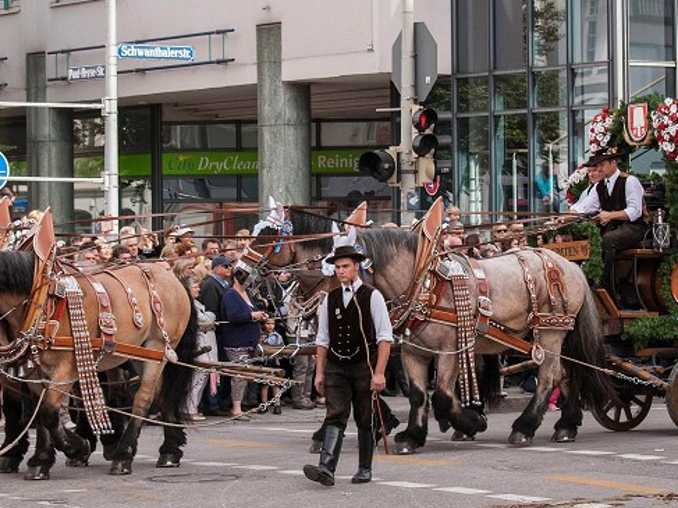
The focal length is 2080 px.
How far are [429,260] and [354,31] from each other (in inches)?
728

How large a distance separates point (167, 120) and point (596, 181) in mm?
25739

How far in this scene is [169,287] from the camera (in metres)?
18.1

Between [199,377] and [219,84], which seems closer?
[199,377]

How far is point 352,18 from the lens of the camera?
36.4 meters

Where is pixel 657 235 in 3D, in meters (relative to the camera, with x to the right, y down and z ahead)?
(3.00, -0.17, 19.54)

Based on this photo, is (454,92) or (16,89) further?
(16,89)

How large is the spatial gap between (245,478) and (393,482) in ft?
4.39

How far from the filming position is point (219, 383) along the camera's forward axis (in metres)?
24.6

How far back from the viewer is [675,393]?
62.7 ft

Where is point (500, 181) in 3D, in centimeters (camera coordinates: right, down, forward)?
(282, -126, 3630)

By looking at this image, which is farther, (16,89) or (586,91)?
(16,89)

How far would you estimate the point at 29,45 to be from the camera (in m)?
44.1

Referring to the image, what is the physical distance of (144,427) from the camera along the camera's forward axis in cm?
2189

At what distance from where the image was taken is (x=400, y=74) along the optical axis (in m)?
26.4

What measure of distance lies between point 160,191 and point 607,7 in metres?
13.5

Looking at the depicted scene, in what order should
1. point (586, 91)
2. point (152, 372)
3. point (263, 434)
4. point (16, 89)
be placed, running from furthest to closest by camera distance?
1. point (16, 89)
2. point (586, 91)
3. point (263, 434)
4. point (152, 372)

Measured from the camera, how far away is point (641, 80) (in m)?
34.7

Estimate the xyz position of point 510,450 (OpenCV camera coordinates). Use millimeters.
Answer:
(1531, 1755, 18569)

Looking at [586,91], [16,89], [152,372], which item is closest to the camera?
[152,372]

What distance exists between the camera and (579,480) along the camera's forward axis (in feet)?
52.1

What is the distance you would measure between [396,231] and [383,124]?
2387cm

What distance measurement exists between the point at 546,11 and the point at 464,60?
1.99 metres
